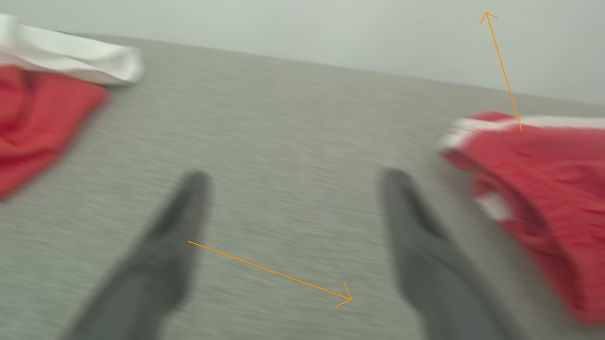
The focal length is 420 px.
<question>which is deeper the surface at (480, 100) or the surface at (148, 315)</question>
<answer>Looks like the surface at (480, 100).</answer>
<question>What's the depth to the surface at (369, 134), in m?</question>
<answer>Looks like 0.307 meters.</answer>
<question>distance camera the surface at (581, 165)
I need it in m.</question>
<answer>It's roughly 0.214 meters from the lens.</answer>
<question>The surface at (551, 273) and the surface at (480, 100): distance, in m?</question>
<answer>Around 0.225 meters.</answer>
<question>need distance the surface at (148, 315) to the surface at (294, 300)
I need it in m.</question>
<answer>Looks like 0.125 meters.</answer>
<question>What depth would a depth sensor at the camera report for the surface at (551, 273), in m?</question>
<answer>It's about 0.210 meters away.</answer>
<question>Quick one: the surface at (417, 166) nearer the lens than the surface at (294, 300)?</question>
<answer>nope</answer>
